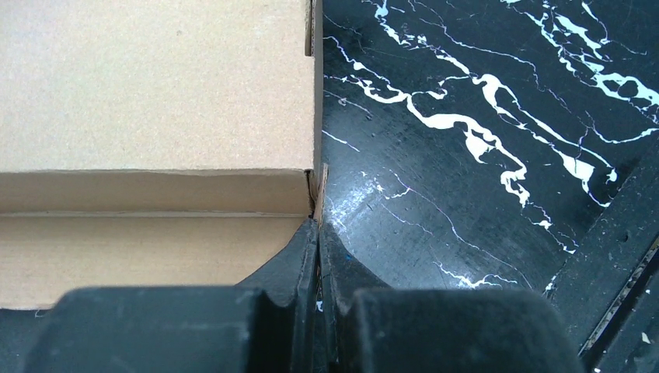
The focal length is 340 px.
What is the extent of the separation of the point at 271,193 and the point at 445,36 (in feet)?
0.595

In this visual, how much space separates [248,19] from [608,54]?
0.251 m

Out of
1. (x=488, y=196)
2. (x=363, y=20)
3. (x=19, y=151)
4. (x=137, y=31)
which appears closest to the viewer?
(x=19, y=151)

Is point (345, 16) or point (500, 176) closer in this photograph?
point (500, 176)

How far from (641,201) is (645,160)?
29 mm

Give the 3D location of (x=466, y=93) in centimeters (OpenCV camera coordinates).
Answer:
(9.7, -6.5, 22.7)

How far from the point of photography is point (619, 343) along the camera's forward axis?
0.172 m

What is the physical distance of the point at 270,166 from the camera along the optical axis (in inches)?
5.79

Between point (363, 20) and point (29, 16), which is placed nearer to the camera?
point (29, 16)

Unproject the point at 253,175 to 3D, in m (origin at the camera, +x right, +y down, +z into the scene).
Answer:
(-0.031, -0.006, 0.150)

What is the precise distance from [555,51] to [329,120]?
173 mm

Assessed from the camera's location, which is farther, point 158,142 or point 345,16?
point 345,16

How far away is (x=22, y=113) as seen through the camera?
0.157m

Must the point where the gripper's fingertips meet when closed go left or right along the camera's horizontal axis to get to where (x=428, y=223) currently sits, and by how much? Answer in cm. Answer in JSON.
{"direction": "right", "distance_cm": 6.3}

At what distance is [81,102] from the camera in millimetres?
159

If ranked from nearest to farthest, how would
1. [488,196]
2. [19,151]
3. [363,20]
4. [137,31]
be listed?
[19,151], [137,31], [488,196], [363,20]

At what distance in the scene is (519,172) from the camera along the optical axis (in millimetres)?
205

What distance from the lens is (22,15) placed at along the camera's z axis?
178 mm

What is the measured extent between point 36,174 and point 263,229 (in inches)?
4.22

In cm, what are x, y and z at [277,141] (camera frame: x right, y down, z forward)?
(-2.1, -2.2, 15.1)

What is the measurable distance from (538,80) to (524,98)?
0.020m

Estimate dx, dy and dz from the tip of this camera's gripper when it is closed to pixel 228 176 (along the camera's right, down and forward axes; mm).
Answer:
(-40, -24, 1)

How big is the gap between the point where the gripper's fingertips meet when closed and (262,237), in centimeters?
4.9

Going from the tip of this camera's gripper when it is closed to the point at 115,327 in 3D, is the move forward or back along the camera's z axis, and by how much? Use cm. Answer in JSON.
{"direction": "back", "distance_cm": 11.8}

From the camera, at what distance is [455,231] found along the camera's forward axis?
0.632 ft

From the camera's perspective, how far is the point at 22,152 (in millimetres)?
150

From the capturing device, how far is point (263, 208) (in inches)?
7.25
